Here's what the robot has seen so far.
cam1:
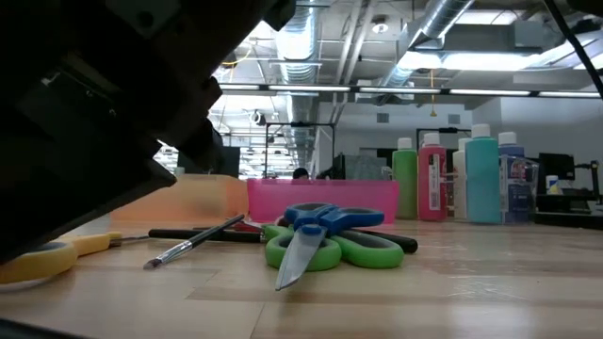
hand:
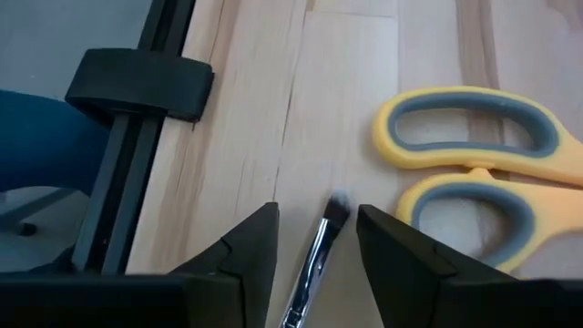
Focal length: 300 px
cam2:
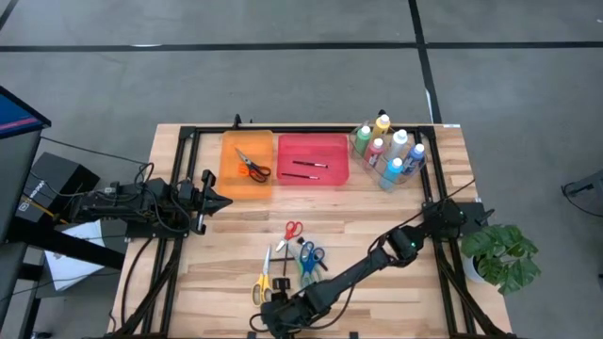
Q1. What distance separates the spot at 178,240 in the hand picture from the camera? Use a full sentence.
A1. The z-distance from the camera to the spot at 178,240 in the hand picture is 101 millimetres.

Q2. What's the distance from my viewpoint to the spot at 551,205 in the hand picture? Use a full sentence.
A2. The distance between the lens and the spot at 551,205 in the hand picture is 95 millimetres.

